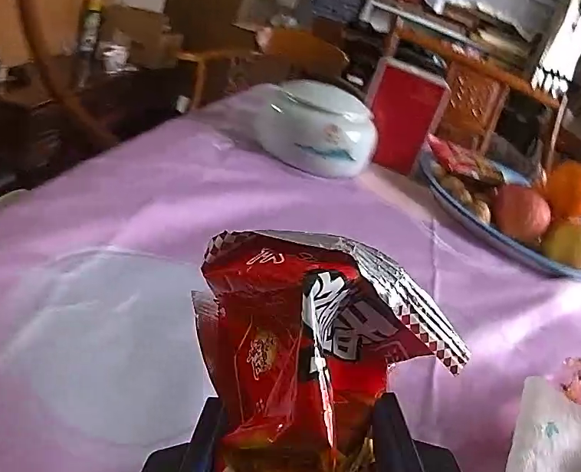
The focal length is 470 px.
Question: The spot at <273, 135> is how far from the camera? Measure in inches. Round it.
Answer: 20 inches

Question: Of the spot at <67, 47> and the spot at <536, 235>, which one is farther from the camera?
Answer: the spot at <67, 47>

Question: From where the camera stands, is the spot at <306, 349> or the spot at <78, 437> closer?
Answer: the spot at <306, 349>

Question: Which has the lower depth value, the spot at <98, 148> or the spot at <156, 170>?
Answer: the spot at <156, 170>

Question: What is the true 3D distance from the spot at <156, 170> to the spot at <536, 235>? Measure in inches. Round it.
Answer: 18 inches

